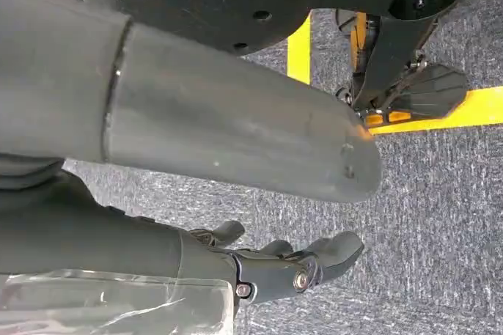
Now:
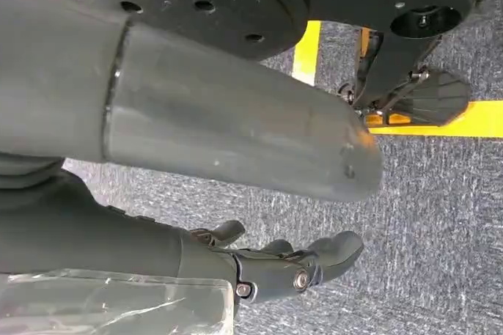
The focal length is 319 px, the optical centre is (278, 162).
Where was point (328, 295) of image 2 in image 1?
[347, 305]
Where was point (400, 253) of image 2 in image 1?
[417, 253]
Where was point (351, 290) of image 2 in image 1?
[371, 296]
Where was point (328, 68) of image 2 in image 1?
[322, 75]
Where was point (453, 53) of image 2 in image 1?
[444, 46]
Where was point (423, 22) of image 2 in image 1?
[420, 3]
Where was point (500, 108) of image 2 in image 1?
[499, 94]
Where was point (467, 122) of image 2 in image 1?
[467, 111]
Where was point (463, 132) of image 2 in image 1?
[465, 122]
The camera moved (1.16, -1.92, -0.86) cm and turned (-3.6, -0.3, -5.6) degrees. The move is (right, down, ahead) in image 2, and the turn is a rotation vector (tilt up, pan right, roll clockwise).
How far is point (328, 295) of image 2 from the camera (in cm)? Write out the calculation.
Same point in image 1: (347, 305)
Lens distortion: small
With the camera's turn undone = (347, 305) rotated by (3.6, 0.3, 5.6) degrees = (334, 288)
Shift in y = 288 − 295 = -7 px, too small to triangulate
Depth ≈ 67.4 cm
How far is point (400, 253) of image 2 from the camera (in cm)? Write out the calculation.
Same point in image 1: (417, 253)
Lens distortion: small
With the camera's turn undone = (417, 253) rotated by (3.6, 0.3, 5.6) degrees = (408, 245)
Shift in x = 408 − 400 = 8 px, too small to triangulate
Depth ≈ 59.9 cm
